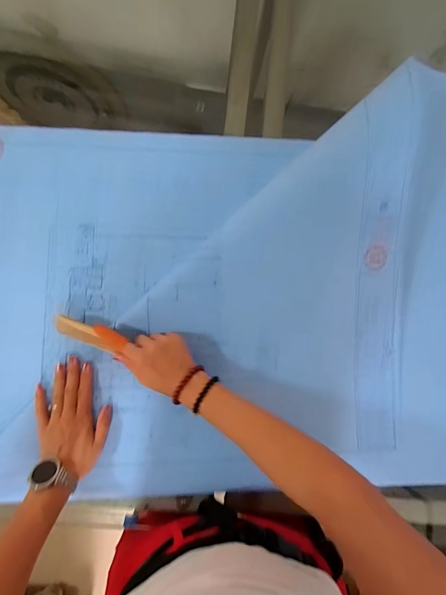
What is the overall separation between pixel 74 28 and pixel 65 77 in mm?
354

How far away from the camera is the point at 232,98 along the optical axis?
0.619 m

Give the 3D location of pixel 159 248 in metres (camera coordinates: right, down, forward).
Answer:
(-0.109, -0.085, 0.554)

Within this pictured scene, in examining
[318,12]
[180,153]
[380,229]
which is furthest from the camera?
[318,12]

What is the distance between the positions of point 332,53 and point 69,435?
1.577 meters

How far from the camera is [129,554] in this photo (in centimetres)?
52.4

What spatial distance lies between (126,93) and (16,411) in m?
1.675

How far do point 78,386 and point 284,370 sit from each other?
336 millimetres

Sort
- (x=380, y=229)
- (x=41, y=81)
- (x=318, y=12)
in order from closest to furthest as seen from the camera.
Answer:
(x=380, y=229) < (x=318, y=12) < (x=41, y=81)

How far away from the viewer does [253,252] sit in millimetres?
531

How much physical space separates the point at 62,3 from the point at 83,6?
0.348 ft

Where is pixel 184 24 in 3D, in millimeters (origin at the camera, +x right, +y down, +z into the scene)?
(-221, -1556, 1841)

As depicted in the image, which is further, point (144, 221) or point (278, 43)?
point (278, 43)

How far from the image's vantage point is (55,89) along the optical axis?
5.320 ft

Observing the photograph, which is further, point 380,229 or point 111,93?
point 111,93

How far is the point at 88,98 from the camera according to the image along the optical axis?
1.596 m

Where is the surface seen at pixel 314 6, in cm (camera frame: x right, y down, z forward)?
(33.6, -107.0, 118.5)

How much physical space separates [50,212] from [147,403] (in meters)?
0.362

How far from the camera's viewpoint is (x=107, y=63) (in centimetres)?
152.7

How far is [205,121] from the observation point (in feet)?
4.080

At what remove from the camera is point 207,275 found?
0.514 metres

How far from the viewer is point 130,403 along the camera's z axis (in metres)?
0.523

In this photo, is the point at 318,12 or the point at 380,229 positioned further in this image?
the point at 318,12
